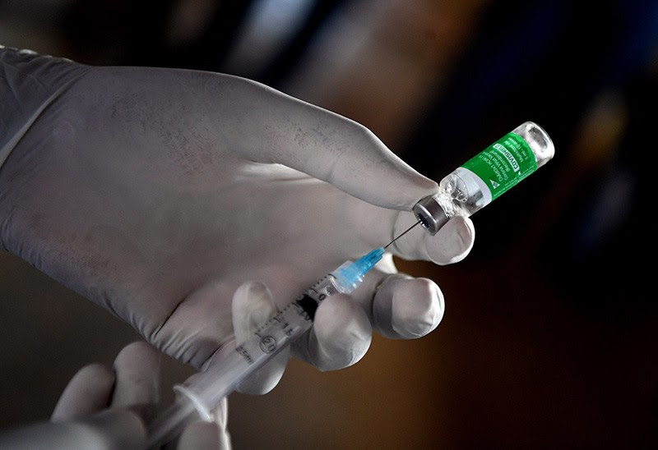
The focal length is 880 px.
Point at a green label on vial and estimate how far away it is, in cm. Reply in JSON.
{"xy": [503, 163], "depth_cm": 28.7}
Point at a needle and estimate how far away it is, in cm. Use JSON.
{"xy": [402, 234], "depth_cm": 29.6}
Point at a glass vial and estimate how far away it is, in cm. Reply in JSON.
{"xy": [486, 176], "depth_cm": 28.6}
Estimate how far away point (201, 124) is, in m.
0.322
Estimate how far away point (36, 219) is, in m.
0.322
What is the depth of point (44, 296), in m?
0.380
